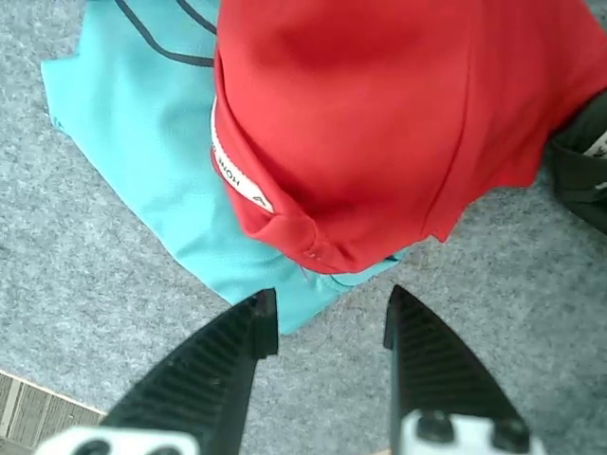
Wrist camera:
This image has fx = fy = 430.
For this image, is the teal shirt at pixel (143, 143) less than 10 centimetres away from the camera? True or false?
False.
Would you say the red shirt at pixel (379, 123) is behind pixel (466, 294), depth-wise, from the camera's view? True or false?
False.
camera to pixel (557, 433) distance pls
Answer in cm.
I'd say 24.4 centimetres.
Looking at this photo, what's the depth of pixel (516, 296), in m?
It's roughly 0.222 metres from the lens.
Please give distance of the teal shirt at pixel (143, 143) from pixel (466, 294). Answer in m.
Roughly 0.172 metres.
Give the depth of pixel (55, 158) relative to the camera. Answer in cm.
21.7 centimetres or so.
